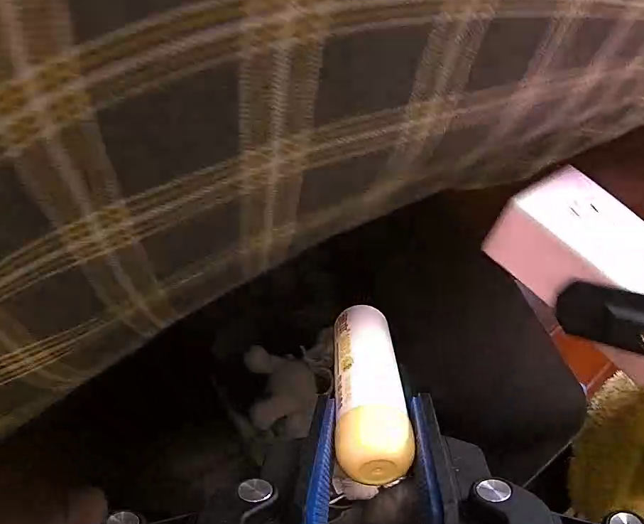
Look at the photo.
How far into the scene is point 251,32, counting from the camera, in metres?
Depth: 0.061 metres.
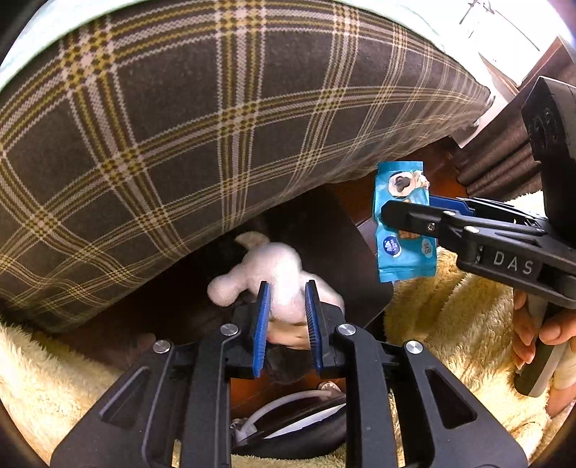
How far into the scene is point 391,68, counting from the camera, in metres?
Depth: 0.076 metres.
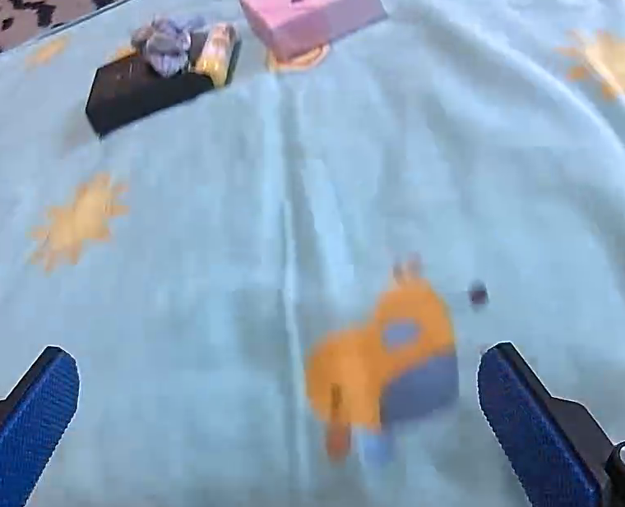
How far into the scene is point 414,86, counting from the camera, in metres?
Depth: 0.230 metres.
